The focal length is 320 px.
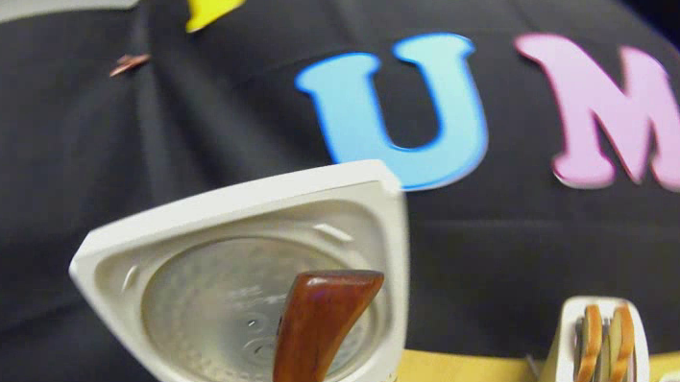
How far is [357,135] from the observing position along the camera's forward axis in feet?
1.897

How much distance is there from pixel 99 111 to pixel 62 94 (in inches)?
6.32

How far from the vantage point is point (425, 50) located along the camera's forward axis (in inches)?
19.61

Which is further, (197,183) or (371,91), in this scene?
(197,183)

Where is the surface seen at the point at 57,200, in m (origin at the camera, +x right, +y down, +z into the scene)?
(-0.752, -0.030, 0.574)

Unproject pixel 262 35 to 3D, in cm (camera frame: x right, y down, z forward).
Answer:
(-15.2, -41.4, 60.4)

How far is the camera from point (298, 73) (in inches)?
23.60

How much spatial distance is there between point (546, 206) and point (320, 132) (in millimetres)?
468

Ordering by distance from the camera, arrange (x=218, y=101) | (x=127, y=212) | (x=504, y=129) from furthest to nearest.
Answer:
(x=127, y=212)
(x=218, y=101)
(x=504, y=129)

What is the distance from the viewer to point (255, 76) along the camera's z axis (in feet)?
2.057

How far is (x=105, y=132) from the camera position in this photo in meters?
0.713

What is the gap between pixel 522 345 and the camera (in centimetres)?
54.4

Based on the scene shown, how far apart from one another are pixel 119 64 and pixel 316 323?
1040 millimetres

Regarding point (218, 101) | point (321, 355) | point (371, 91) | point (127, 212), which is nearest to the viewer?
point (321, 355)

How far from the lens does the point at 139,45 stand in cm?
68.6

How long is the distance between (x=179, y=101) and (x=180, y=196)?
28.8cm

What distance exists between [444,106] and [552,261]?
396 millimetres

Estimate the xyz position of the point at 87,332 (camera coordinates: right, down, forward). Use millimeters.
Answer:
(-722, 420, 568)

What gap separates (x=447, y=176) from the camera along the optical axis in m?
0.546

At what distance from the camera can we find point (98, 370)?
1.718 feet

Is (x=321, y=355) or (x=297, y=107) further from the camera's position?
(x=297, y=107)

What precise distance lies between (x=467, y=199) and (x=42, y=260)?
105.3cm

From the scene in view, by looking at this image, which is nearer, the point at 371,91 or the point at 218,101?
the point at 371,91
